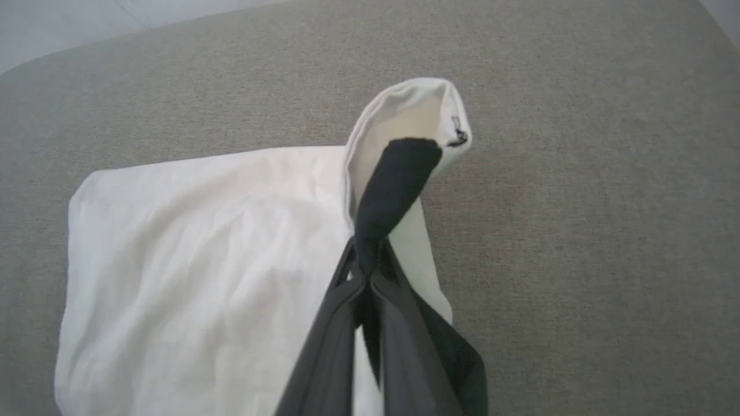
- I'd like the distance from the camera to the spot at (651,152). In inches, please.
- About 7.6 inches.
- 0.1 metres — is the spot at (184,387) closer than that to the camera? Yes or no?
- No.
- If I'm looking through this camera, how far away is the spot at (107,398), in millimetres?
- About 183 millimetres.
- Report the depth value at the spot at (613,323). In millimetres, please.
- About 161 millimetres.
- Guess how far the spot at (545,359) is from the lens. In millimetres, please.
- About 161 millimetres.
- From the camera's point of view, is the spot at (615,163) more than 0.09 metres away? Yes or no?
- Yes.
